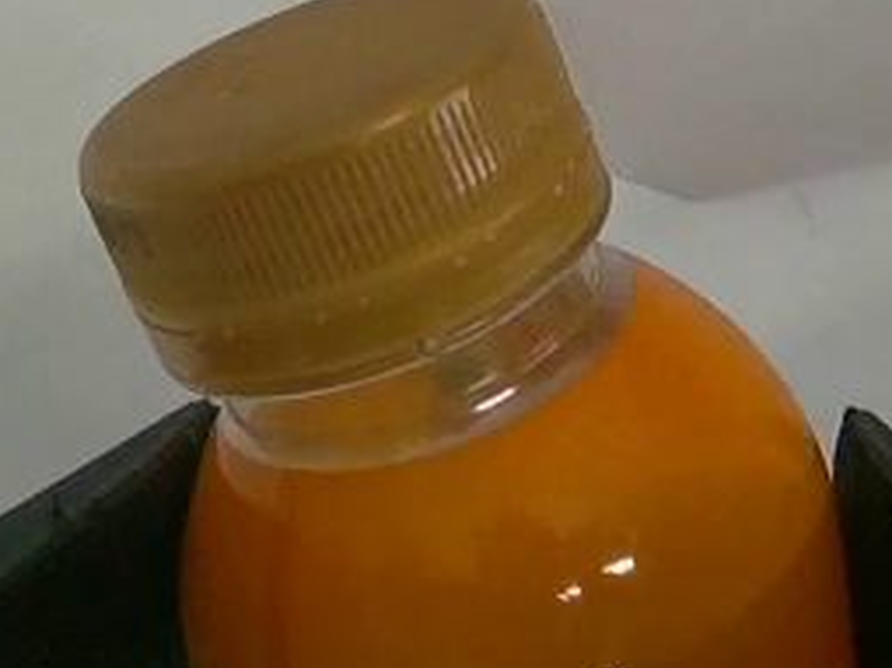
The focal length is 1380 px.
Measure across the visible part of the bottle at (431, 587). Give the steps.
Physical size ≈ 5.9 cm
Edge pixels: (185, 643), (830, 499)
Apparent size = √((830 − 185)² + (643 − 499)²) = 661 px
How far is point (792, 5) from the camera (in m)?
0.402
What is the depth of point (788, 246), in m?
0.566
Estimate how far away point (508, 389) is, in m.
0.110
